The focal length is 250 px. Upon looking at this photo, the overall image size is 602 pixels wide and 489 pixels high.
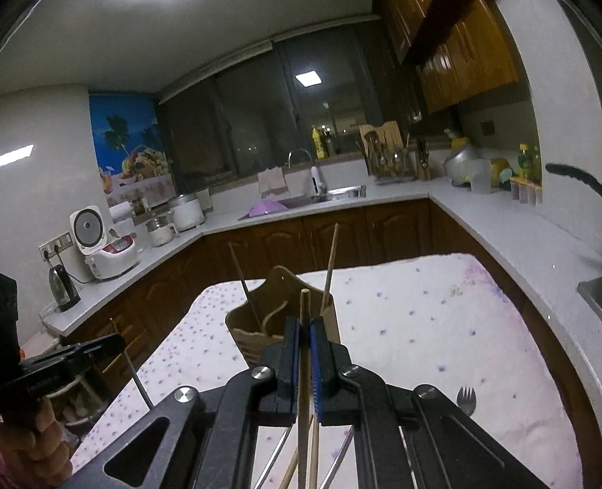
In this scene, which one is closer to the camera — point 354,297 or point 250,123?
point 354,297

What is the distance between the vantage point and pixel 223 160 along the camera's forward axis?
7.080ft

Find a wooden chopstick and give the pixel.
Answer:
[305, 385]

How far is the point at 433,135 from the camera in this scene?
1.618 metres

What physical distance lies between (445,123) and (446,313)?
5.878ft

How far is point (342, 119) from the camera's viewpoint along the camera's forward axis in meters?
1.788

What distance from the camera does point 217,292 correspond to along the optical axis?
749 millimetres

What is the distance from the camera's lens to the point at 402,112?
163.0cm

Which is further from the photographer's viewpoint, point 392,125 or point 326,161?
point 326,161

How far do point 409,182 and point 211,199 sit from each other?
1648mm

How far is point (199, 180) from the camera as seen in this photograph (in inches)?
89.34

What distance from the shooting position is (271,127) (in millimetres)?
1960

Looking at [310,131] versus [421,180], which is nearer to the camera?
[421,180]

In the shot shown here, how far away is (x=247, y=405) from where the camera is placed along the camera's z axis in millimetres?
59

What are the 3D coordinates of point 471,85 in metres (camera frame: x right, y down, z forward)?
(0.759, -0.732, 0.746)

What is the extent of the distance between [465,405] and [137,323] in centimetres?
131.5

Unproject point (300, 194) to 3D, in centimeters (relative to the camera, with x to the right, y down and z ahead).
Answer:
(-0.6, -39.2, 191.6)

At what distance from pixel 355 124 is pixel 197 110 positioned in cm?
150.7
